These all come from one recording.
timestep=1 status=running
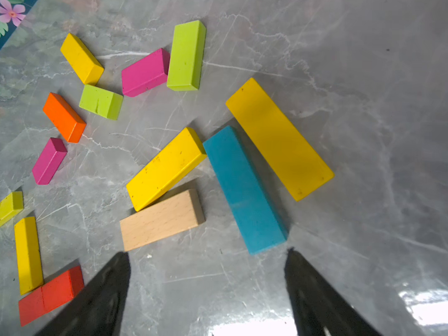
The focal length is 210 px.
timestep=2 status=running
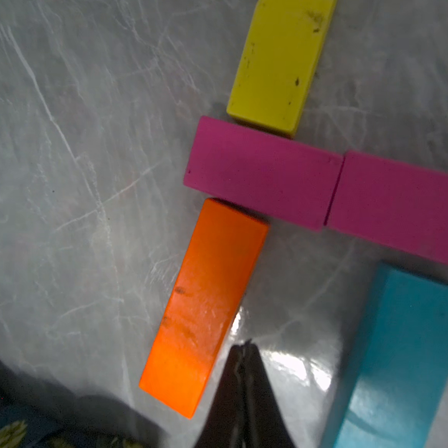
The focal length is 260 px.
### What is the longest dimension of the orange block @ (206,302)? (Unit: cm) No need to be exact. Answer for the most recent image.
I make the orange block @ (206,302) about 9 centimetres.

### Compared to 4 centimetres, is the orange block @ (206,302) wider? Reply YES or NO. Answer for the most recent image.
NO

